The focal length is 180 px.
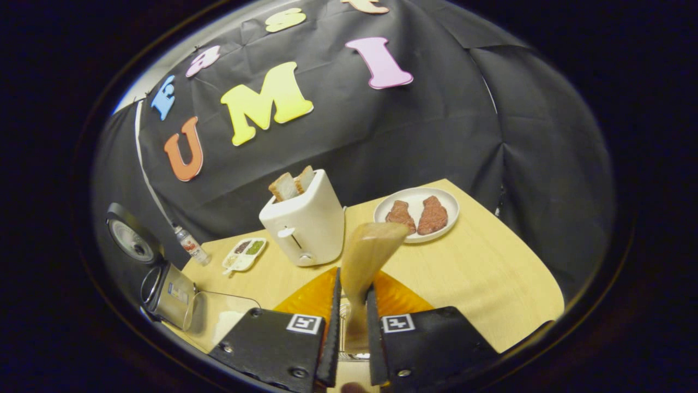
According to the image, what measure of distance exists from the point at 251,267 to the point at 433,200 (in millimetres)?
521

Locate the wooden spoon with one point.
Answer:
(371, 248)

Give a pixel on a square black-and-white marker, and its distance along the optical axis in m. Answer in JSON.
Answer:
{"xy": [304, 323], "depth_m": 0.060}

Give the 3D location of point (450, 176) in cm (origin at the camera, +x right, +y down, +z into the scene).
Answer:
(38.7, -10.5, 59.2)

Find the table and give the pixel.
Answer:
[491, 273]

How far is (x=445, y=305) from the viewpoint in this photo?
0.174m

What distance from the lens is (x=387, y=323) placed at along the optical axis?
0.196ft

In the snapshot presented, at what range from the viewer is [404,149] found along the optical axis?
56.7cm

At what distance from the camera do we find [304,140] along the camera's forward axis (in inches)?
22.12

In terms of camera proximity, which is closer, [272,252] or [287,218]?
[287,218]

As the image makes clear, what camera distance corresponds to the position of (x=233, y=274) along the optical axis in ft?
1.266

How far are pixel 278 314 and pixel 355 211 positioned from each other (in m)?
0.437

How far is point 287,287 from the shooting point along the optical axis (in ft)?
1.009

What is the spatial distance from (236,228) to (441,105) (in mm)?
1039

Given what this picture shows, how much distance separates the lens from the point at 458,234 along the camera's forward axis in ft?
0.938

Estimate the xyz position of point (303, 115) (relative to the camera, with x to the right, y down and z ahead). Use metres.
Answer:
(-0.163, -0.332, 0.531)

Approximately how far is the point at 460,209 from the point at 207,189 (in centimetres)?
93.5

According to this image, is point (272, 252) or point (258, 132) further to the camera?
point (258, 132)

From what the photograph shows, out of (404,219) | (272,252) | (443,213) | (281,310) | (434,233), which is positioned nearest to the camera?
(281,310)

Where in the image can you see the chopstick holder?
(344,333)

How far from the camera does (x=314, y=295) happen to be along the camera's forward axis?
96 millimetres

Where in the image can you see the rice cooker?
(169,291)
